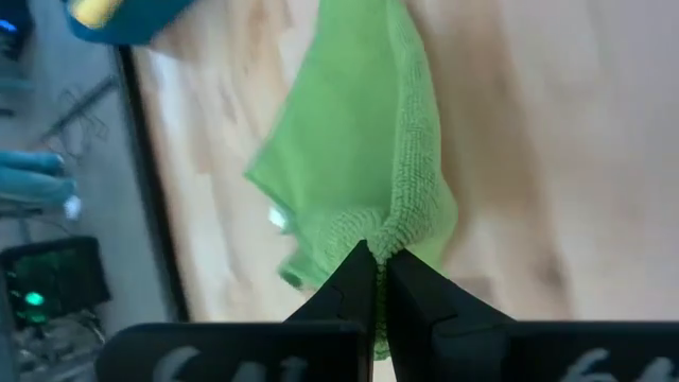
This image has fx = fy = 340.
<question>How far does the camera sit from the spot at pixel [103, 79]?</question>
<answer>2.14 meters</answer>
<question>Is the spot at pixel [10, 198] farther from the camera than the spot at pixel [642, 120], or is it the other way around?</question>
<answer>the spot at pixel [10, 198]</answer>
<question>Quick one: depth of the spot at pixel [100, 71]?</question>
<answer>2.15 meters</answer>
<question>What's the z-distance of the spot at pixel [123, 294] from the camera?</question>
<answer>2.27 meters</answer>
<question>From the spot at pixel [319, 15], how far is the spot at pixel [282, 92]?</question>
<answer>0.07 meters</answer>
